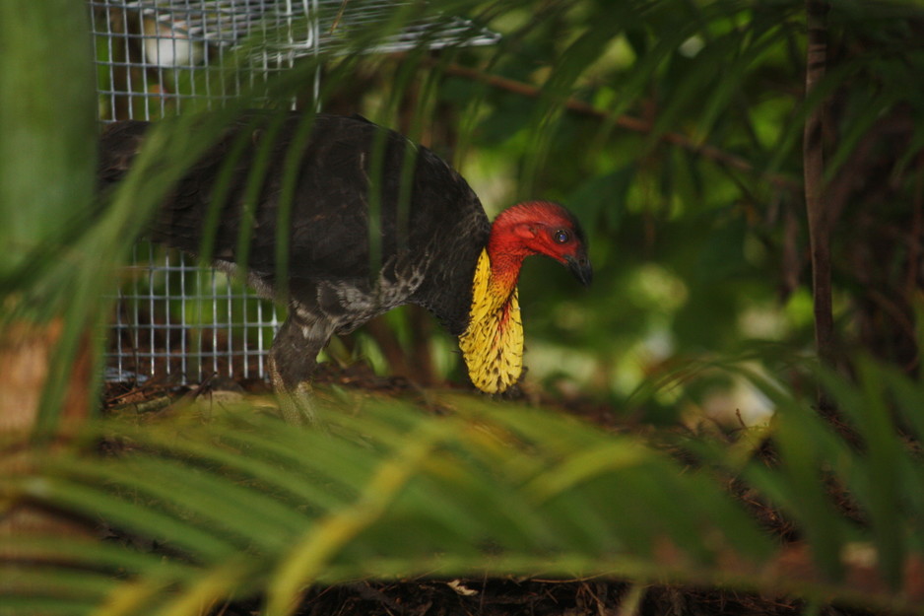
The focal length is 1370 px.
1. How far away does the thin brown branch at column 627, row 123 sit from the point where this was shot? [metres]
1.609 m
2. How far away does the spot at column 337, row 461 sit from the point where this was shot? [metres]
0.701 m
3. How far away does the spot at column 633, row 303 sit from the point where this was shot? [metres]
2.007 m
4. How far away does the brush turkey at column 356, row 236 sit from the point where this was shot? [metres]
1.241 m
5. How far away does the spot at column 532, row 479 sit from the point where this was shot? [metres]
0.702 m
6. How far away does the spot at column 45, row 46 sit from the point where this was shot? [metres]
0.799 m
